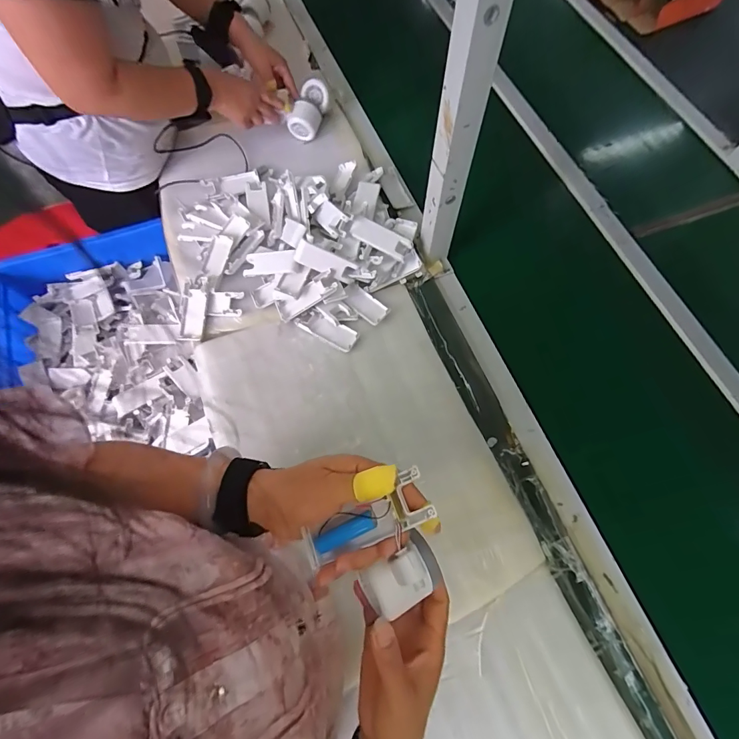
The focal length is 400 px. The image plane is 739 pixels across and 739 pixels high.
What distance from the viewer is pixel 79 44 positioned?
533 millimetres

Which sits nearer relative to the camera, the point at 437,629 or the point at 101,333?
the point at 437,629

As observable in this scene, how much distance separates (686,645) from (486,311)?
618 millimetres

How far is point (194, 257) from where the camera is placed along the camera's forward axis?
0.700m

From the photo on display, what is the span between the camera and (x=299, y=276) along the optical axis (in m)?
0.649

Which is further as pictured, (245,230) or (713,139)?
(713,139)

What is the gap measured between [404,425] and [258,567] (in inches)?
13.39

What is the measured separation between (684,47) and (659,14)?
12.41 inches

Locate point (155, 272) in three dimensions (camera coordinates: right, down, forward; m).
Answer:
(-0.461, -0.210, 0.884)

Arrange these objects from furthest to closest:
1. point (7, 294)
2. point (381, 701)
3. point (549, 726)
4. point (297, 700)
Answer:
point (7, 294)
point (549, 726)
point (381, 701)
point (297, 700)

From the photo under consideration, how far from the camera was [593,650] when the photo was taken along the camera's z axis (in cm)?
49.8

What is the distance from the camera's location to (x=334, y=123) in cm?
85.3

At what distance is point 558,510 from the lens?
561 mm

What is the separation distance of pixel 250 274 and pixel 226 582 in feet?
1.684

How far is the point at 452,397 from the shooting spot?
626 millimetres

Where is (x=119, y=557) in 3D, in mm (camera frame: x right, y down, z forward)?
(-143, 108, 237)

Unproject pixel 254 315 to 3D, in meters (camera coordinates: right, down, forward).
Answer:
(-0.187, -0.089, 0.665)

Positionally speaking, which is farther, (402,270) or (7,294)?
(7,294)

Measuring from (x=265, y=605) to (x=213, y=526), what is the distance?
0.073 metres

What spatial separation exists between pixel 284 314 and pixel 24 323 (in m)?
0.550

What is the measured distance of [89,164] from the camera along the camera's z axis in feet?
2.389

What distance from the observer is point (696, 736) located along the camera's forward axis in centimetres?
46.0

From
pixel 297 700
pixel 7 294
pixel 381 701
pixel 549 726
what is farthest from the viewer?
pixel 7 294
